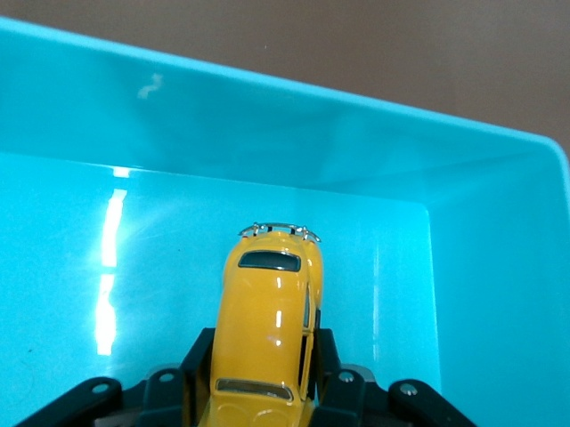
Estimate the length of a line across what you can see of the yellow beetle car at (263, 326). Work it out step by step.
Real size ~ 3.9 cm
Endpoints: (217, 323), (314, 330)
Size in pixels = sqrt((314 - 217)**2 + (330 - 323)**2) = 97 px
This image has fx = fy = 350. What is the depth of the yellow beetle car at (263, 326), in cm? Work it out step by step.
Depth = focal length * real size / size in pixels = 350 * 3.9 / 97 = 14.1 cm
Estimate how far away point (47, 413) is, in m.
0.10
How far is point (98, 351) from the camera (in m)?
0.18
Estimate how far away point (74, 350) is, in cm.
17.7
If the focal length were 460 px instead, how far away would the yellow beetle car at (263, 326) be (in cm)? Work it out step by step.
Depth = focal length * real size / size in pixels = 460 * 3.9 / 97 = 18.5 cm
